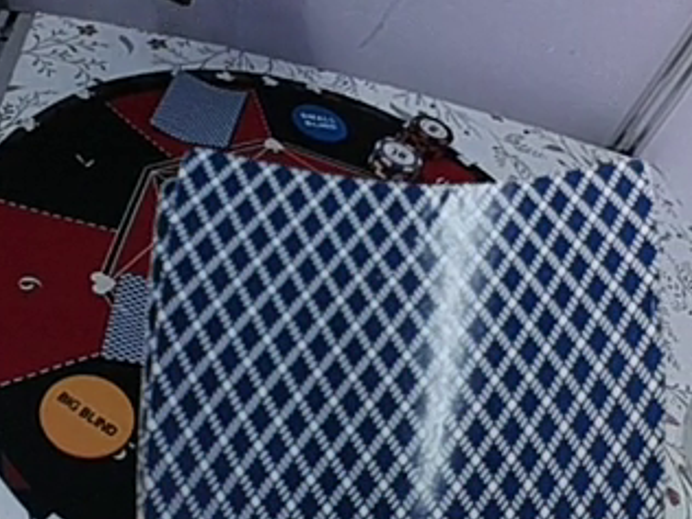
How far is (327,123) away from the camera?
0.621 meters

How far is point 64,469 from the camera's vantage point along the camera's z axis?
0.332 meters

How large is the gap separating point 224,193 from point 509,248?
32 millimetres

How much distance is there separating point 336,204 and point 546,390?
31mm

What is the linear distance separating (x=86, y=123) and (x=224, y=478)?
49.3cm

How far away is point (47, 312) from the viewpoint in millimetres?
391

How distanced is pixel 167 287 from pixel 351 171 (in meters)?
0.514

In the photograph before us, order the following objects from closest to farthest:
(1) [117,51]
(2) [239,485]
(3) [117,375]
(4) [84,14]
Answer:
1. (2) [239,485]
2. (3) [117,375]
3. (1) [117,51]
4. (4) [84,14]

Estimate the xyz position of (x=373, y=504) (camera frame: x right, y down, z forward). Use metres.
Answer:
(0.003, 0.023, 0.068)

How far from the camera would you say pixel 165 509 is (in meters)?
0.068

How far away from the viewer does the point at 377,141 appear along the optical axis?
0.633 metres

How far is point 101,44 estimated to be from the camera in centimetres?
59.5

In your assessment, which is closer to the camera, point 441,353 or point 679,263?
point 441,353

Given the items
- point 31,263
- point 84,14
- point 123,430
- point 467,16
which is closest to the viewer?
point 123,430

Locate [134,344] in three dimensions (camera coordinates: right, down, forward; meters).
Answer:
(-0.116, 0.046, 0.397)

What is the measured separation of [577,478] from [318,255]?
3.6 centimetres

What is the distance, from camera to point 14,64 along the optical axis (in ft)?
1.763

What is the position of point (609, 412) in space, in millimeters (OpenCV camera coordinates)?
(27, 15, 71)

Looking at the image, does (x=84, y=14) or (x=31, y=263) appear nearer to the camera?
(x=31, y=263)

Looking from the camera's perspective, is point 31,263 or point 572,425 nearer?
point 572,425

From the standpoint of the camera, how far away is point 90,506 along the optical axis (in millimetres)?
324

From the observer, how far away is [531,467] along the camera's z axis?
70mm
